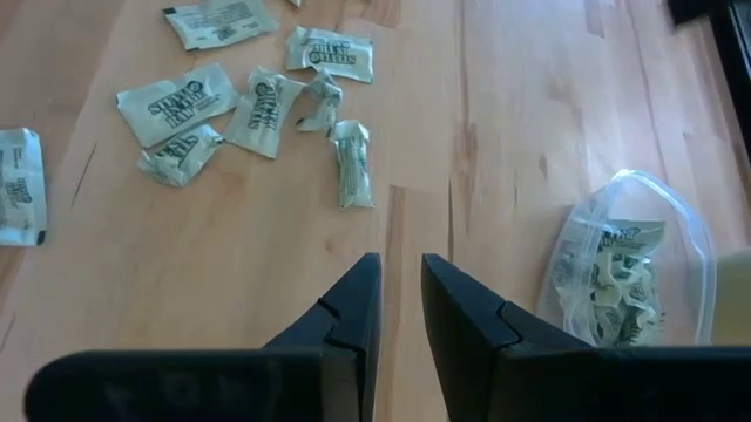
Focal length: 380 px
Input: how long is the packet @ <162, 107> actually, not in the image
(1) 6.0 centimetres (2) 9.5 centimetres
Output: (1) 6.0 centimetres
